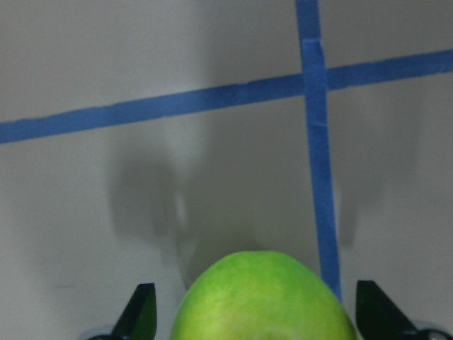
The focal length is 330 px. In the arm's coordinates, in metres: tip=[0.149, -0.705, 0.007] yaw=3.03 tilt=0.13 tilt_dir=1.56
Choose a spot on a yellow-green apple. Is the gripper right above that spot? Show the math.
Yellow-green apple: pixel (262, 302)
Where the gripper would land: (250, 268)
Offset right in the picture ≈ 0.000 m
Offset up in the picture ≈ 0.014 m, after correcting for the viewing angle (in raw pixels, the point is below the landing spot)
Picture right, in the arm's axes = (cos(yaw), sin(yaw)) = (cos(3.03), sin(3.03)) = (-0.994, 0.111)
Picture up, in the arm's axes = (-sin(yaw), cos(yaw)) = (-0.111, -0.994)
Move = offset right × picture right + offset up × picture up = 0.000 × (-0.994, 0.111) + 0.014 × (-0.111, -0.994) = (-0.002, -0.014) m
New position = tip + move = (0.149, -0.705) + (-0.002, -0.014) = (0.147, -0.719) m
Distance to move = √((-0.002)² + (-0.014)²) = 0.014 m
Lined up (within 0.02 m)? 0.014 < 0.02, so yes
